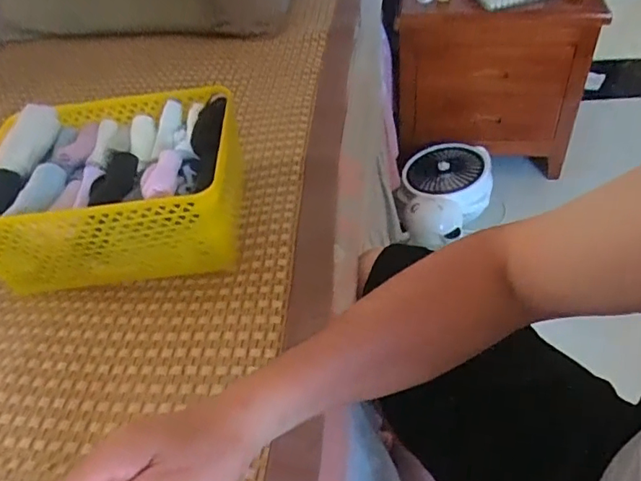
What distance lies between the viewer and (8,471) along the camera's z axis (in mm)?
440

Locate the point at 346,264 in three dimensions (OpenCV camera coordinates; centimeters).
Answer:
(2.9, 2.7, 57.2)

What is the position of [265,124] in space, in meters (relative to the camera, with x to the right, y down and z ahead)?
(-0.077, -0.163, 0.732)

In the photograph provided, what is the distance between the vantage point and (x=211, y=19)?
89.1 centimetres

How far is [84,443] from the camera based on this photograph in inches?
17.86

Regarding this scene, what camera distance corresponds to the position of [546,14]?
104.2cm

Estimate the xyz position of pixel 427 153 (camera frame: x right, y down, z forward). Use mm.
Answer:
(257, -208, 1240)

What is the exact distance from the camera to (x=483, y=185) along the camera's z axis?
1136 mm

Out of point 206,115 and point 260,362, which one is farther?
point 206,115

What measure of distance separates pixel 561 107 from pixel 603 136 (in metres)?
0.211

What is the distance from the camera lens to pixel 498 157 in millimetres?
1315

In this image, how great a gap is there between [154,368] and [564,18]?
3.452 ft

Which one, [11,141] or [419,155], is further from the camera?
[419,155]

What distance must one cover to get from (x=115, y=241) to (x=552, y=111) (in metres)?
1.050

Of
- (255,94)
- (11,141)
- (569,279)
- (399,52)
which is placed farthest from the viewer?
(399,52)

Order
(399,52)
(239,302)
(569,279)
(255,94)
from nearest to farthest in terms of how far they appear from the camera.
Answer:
(569,279) < (239,302) < (255,94) < (399,52)

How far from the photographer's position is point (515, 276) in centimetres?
39.1

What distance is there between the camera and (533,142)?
4.186 ft

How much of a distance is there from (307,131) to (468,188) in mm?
550

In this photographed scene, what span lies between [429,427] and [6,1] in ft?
3.182

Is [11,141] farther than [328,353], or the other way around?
[11,141]

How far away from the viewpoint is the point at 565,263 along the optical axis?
359 mm

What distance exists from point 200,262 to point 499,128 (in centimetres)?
93.0
